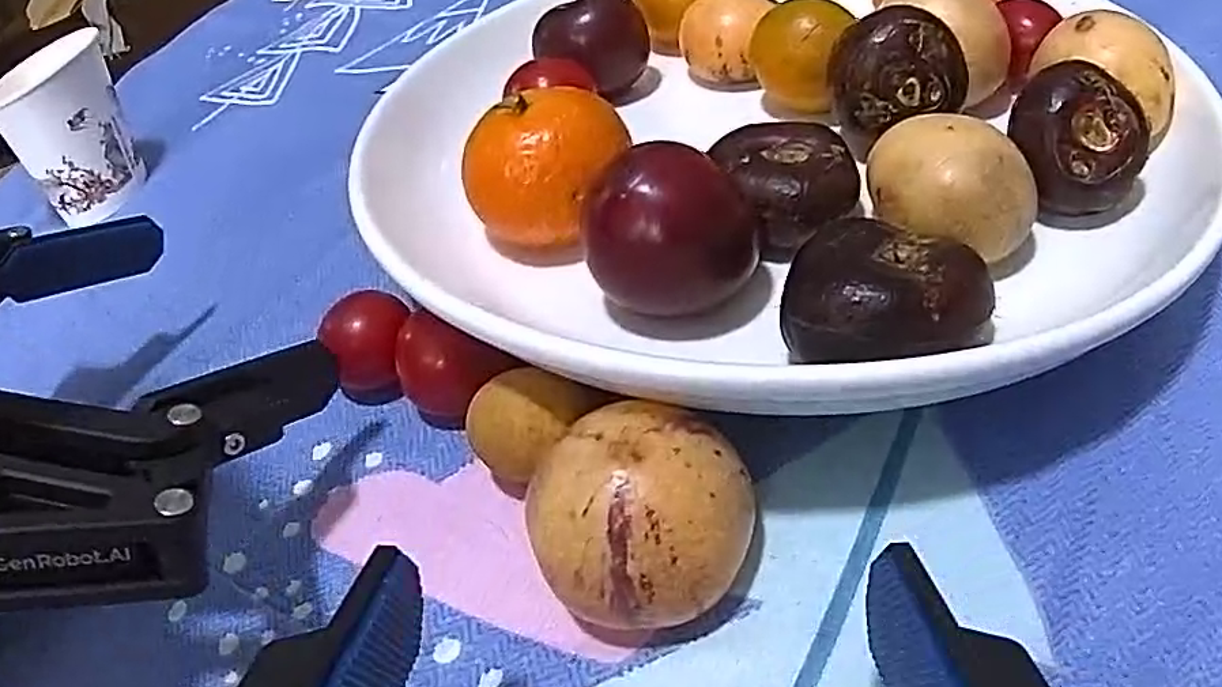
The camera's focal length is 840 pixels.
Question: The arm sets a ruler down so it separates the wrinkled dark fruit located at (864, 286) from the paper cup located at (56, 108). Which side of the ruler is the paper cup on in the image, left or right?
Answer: Left

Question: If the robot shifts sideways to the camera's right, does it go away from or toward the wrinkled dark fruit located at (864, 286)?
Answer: Toward

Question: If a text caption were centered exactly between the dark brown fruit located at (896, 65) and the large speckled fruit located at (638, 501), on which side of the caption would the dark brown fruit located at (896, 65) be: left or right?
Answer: Right

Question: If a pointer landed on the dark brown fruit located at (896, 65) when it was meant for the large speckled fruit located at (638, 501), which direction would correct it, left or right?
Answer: Left

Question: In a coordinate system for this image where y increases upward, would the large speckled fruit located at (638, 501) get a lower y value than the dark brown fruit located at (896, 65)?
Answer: Yes

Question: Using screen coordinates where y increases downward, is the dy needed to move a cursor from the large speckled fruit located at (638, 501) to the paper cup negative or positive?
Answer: Negative

